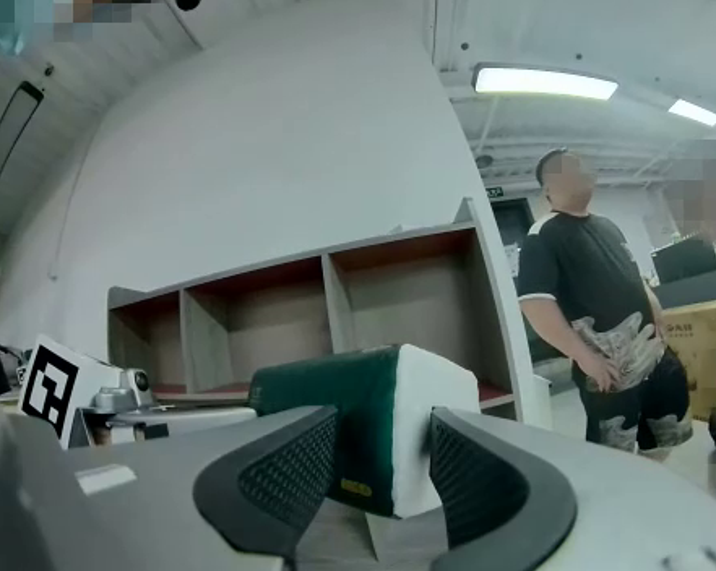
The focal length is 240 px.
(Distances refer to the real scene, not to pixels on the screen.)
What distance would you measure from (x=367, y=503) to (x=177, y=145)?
1343mm

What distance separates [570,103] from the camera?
1430mm

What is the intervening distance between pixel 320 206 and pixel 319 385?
60.6cm

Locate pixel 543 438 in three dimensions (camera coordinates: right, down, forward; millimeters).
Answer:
(67, 58, 66)

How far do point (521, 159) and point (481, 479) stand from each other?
319.7cm

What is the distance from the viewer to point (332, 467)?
101mm

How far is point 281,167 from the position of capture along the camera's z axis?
0.719 metres

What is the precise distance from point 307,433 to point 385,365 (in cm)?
4.4

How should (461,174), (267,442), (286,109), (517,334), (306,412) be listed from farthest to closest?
(286,109)
(461,174)
(517,334)
(306,412)
(267,442)

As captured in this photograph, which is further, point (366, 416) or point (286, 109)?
point (286, 109)

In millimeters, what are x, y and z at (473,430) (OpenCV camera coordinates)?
(44, 57, 80)

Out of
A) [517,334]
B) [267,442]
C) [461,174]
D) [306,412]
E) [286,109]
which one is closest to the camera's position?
[267,442]

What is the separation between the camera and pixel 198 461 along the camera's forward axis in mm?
59

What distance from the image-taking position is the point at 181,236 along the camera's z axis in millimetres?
750

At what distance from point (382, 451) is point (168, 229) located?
101.2cm

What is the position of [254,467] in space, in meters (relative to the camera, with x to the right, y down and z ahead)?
(-0.034, 0.056, 0.063)

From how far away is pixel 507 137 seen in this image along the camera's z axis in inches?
76.77

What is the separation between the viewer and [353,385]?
111mm

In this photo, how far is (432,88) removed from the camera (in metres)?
0.695

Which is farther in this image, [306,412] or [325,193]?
[325,193]

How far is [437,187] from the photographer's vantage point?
608 mm

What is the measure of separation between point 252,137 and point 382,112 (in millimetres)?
465
